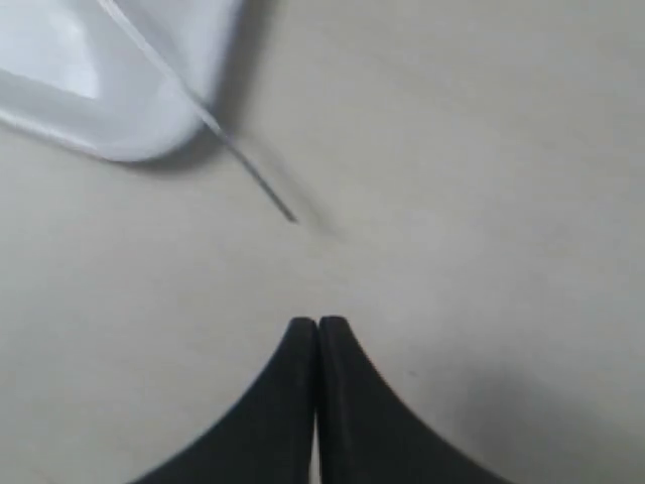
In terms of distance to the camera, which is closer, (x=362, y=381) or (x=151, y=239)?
(x=362, y=381)

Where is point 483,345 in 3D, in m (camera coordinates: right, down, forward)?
(0.056, 0.043, 0.173)

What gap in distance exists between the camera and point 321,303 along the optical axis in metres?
0.18

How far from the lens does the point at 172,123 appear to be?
17.6 cm

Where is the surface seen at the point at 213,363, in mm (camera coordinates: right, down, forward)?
(-38, 50, 176)

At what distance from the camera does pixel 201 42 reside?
0.592ft

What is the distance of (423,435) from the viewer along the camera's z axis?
0.07 meters

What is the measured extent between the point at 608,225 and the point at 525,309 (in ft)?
0.14

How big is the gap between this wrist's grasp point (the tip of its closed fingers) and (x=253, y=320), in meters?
0.06

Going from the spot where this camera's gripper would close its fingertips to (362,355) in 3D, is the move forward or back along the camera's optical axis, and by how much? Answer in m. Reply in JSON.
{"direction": "back", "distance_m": 0.024}

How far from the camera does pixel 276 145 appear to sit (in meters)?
0.18

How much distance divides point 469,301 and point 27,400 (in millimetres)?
158

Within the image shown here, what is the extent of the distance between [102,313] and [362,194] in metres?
0.10

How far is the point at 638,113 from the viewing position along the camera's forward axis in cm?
17.9

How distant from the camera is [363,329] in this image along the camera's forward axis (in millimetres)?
175

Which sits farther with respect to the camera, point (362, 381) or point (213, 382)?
point (213, 382)

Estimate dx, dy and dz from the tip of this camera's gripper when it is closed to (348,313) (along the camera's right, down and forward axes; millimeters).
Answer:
(10, 1, 56)

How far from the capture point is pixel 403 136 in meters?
0.18

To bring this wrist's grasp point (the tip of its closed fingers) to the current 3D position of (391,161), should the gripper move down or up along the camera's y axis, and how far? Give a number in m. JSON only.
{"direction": "up", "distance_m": 0.053}

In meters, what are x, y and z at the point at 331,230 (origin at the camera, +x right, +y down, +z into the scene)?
(0.004, 0.003, 0.178)

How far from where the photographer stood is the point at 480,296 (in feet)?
0.57

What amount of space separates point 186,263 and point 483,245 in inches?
4.16

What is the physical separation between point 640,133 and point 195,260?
0.541 ft

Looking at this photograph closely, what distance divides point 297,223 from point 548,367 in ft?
0.33

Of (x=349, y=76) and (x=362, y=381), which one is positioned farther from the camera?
(x=349, y=76)
